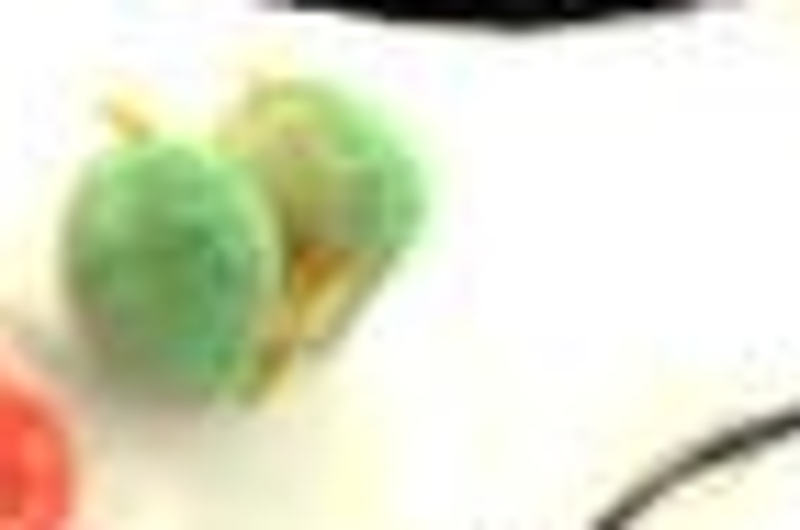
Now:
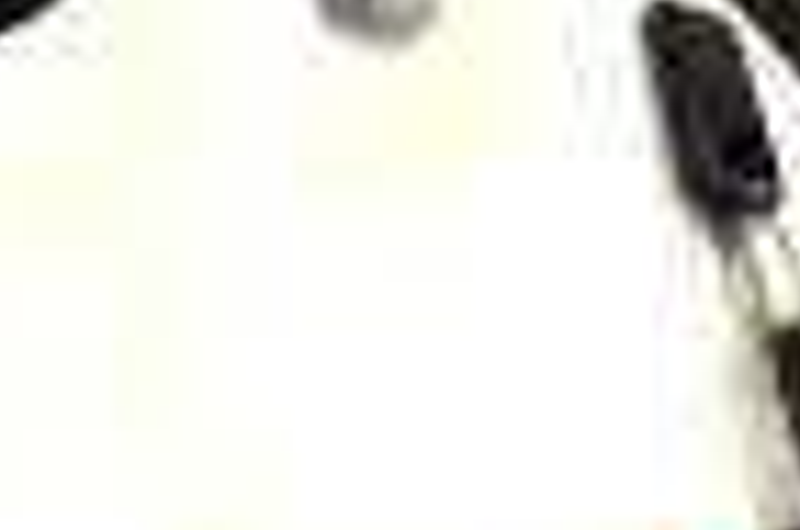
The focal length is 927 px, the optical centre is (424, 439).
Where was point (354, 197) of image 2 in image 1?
out of view
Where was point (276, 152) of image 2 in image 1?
out of view
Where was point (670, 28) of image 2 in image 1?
out of view
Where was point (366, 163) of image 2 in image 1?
out of view
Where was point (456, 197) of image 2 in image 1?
out of view
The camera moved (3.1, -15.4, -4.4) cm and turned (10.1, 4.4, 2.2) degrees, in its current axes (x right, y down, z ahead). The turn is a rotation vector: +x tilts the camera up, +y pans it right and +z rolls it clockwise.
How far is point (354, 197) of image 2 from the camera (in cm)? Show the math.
Match in image 1: out of view, so can't triangulate
Depth by eye ≈ 40.7 cm
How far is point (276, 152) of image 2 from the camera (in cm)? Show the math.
Match in image 1: out of view, so can't triangulate
Depth by eye ≈ 39.7 cm
